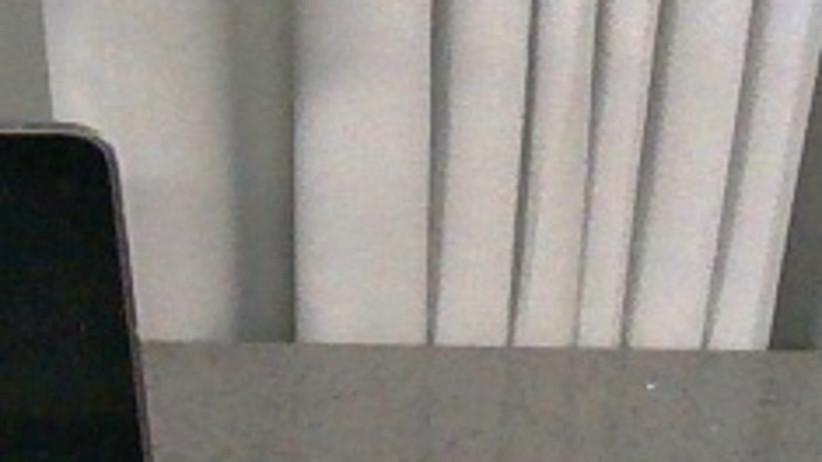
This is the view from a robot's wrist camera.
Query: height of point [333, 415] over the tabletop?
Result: 0.0 in
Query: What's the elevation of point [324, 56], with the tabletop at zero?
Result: 5.4 in
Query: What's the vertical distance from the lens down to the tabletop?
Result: 13.0 in
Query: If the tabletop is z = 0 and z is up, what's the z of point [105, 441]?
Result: 4.8 in
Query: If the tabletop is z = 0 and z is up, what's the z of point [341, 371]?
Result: 0.0 in
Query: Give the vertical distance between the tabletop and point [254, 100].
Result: 4.2 in
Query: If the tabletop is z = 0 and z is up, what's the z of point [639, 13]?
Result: 6.3 in
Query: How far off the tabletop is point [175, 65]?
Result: 5.2 in
